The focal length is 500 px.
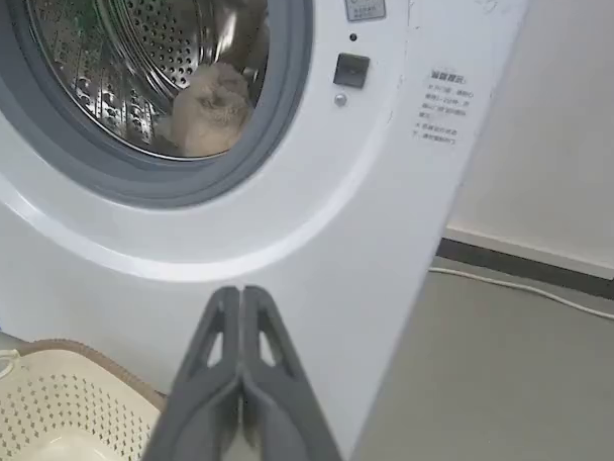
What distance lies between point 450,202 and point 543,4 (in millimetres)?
562

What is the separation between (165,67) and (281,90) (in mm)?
502

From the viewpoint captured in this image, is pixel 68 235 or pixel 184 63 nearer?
pixel 68 235

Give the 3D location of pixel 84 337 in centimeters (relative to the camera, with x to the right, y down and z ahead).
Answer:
(-29.6, 14.1, 61.4)

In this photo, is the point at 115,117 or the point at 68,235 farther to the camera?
the point at 115,117

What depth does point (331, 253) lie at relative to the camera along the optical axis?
0.442 metres

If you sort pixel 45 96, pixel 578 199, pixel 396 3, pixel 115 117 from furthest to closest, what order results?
pixel 578 199
pixel 115 117
pixel 45 96
pixel 396 3

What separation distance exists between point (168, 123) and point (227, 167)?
0.333 meters

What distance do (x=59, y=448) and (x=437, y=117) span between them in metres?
0.572

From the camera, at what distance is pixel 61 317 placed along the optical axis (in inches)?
23.79

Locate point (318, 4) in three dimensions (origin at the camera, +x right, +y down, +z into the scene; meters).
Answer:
(0.007, -0.157, 0.361)

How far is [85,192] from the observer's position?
0.508m

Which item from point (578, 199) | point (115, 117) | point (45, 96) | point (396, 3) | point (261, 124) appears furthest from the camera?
point (578, 199)

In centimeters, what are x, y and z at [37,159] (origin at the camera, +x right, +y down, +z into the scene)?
(-28.9, -7.8, 50.1)

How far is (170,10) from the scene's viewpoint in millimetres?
768

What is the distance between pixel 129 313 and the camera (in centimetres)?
56.0

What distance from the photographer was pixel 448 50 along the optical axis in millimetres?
339

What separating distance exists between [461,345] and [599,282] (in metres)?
0.321

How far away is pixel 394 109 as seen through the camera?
36.6cm

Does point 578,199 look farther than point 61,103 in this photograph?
Yes

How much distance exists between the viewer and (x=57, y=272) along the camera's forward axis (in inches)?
22.02

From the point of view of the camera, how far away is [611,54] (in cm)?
80.7

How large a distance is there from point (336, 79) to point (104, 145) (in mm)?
297
